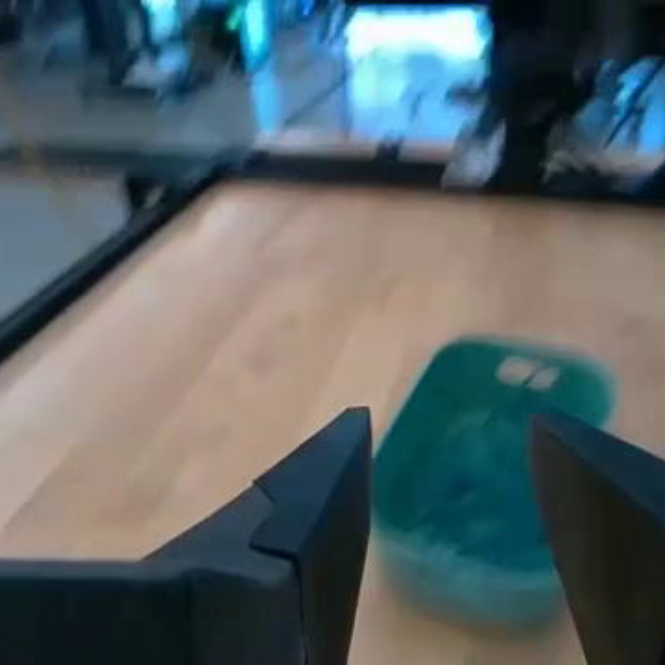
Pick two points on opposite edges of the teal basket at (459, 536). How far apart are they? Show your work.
Real size: about 16.0 cm
Edge pixels: (447, 613), (517, 341)
Apparent size = sqrt((517 - 447)^2 + (613 - 341)^2) = 281 px
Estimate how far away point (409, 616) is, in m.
0.28
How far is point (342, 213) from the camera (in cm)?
65.1
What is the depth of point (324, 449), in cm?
8.5
